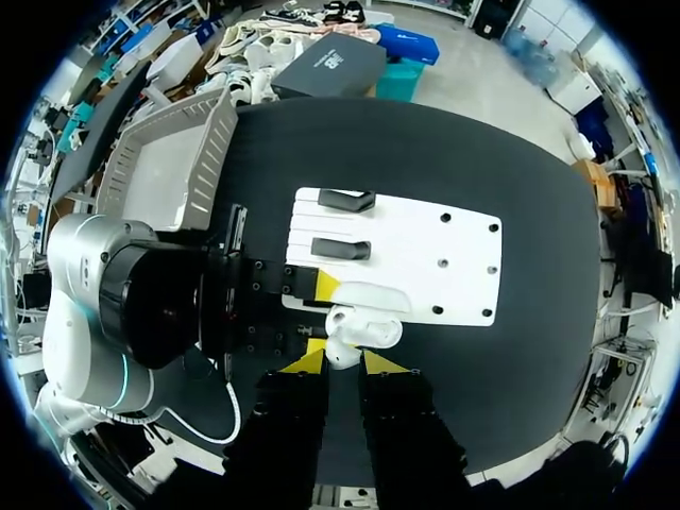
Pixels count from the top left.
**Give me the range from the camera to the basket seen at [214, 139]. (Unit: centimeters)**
Approximately 25.5 cm

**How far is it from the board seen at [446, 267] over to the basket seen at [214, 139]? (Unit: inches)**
Approximately 15.0 in

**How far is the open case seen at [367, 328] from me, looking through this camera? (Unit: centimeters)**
Approximately 13.4 cm

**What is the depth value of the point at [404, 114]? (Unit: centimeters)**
Approximately 29.1 cm

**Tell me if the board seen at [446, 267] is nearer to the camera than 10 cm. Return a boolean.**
False

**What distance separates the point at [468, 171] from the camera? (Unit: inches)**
Approximately 11.1 in

